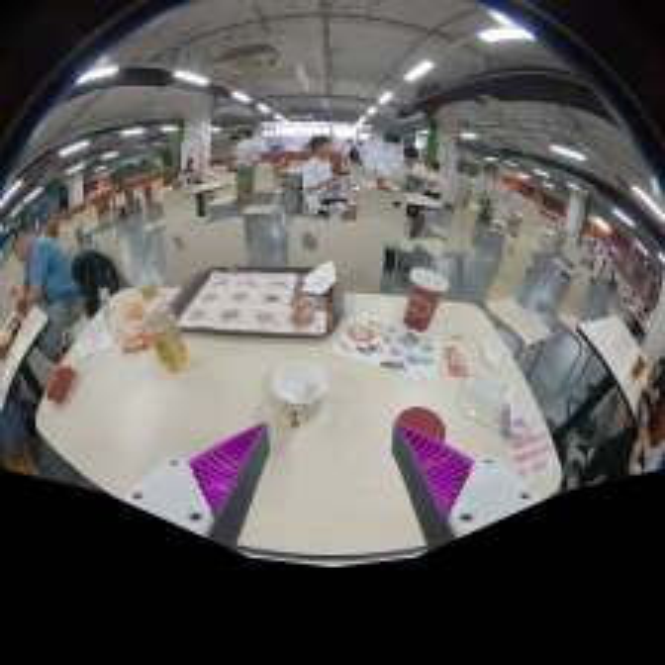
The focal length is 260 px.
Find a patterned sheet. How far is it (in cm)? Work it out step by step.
Pixel: (387, 342)
Edge pixels: (344, 332), (437, 361)
Size in the image = sqrt((437 - 344)^2 + (361 - 332)^2) = 97 px
Actual size: about 20.9 cm
Depth = focal length * actual size / size in the image = 260 * 20.9 / 97 = 56.0 cm
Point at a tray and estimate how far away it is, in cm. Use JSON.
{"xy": [253, 301], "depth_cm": 61.0}
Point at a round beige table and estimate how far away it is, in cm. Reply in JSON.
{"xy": [328, 446], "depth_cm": 35.4}
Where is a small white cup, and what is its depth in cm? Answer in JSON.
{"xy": [298, 390], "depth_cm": 41.8}
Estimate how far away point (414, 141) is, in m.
5.735
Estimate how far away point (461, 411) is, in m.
0.411
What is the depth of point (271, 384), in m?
0.436
